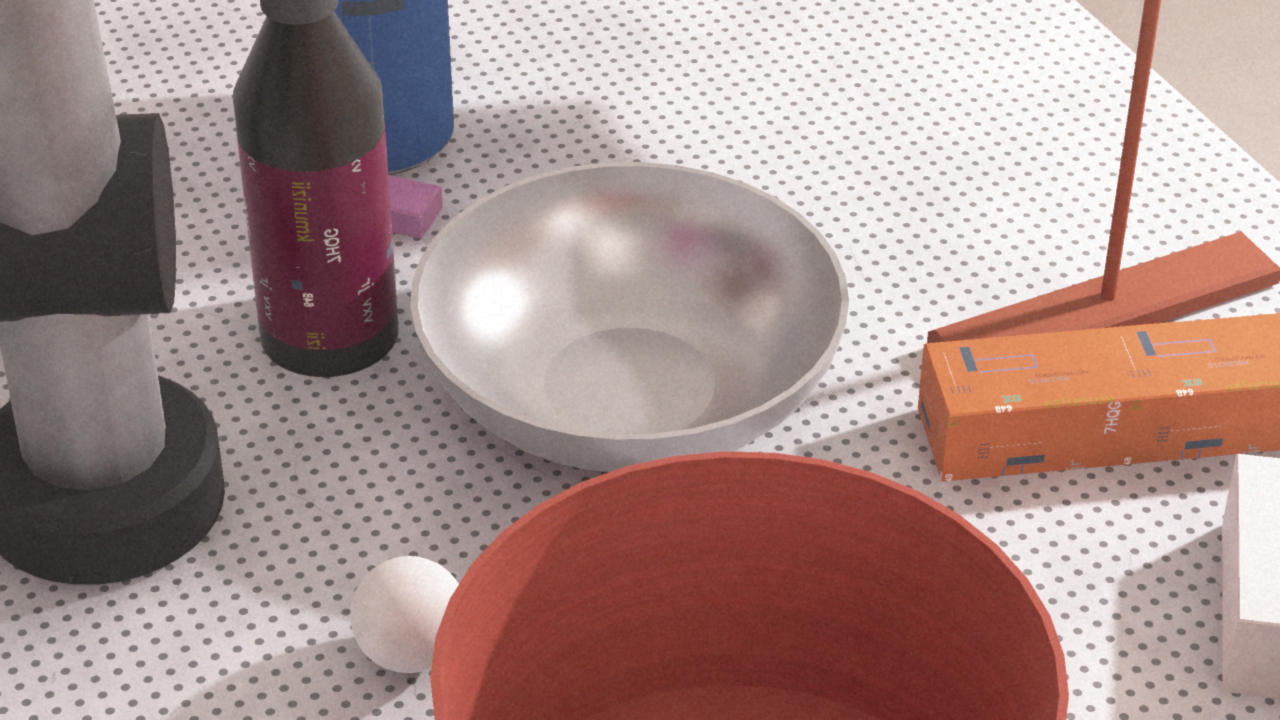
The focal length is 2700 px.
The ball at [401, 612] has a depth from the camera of thirty-eight inches.
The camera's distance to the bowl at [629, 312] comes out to forty-five inches.
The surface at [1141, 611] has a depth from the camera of forty inches.
